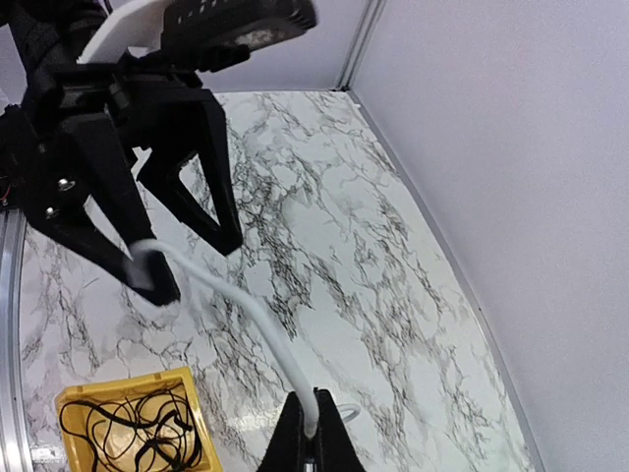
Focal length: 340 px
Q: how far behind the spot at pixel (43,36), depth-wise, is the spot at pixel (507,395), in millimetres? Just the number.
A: 348
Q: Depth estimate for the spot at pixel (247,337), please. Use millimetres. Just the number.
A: 426
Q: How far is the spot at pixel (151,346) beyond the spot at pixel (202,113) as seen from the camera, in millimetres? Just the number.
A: 226
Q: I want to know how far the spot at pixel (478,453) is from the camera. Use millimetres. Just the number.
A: 394
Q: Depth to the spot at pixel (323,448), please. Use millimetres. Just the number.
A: 64
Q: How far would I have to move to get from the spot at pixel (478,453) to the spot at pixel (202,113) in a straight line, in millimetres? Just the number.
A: 557
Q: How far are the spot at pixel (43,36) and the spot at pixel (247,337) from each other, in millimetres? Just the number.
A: 396
